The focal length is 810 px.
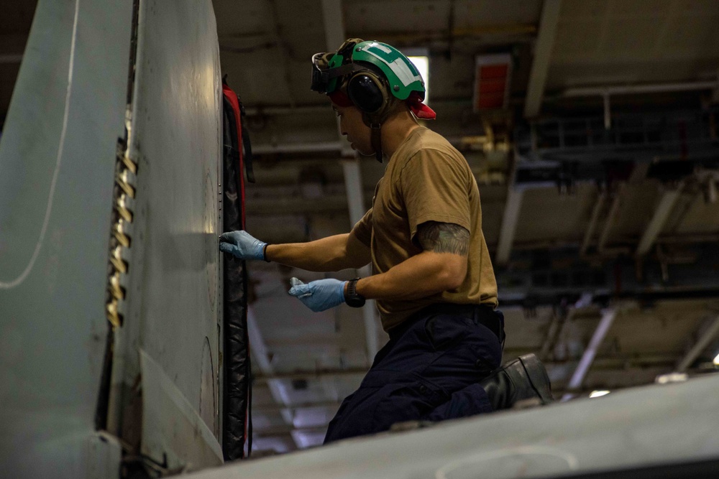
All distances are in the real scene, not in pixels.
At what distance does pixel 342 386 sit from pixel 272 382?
50.6 inches

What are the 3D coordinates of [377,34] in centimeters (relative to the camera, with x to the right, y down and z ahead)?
(17, -187, 736)

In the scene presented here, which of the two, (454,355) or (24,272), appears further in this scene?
(454,355)

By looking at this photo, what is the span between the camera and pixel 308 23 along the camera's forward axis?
23.9 ft

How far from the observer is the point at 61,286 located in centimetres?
155

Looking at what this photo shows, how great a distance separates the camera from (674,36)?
24.6 ft

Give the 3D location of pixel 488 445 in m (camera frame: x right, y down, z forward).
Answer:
(0.21, 0.33, 1.30)

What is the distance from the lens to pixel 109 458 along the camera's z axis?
1521mm

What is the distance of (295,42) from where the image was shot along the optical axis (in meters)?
7.49

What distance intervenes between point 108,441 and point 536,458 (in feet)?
2.63

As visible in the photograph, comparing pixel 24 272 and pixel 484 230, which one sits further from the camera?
pixel 484 230

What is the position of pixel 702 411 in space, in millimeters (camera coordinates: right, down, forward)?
(522, 261, 1228)

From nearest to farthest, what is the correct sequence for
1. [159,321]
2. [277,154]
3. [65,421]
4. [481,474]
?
[481,474], [65,421], [159,321], [277,154]

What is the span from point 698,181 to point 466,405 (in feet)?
23.1

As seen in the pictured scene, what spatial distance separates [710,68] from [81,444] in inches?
310

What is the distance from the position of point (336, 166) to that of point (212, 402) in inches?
258

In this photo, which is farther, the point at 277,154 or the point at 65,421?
the point at 277,154

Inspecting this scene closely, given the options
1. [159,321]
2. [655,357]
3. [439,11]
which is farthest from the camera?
[655,357]

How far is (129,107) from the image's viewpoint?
183cm

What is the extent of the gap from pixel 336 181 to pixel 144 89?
7.46 metres

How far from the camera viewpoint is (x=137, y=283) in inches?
67.3

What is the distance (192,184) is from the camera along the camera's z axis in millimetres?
2387

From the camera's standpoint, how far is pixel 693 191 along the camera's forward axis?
9078mm
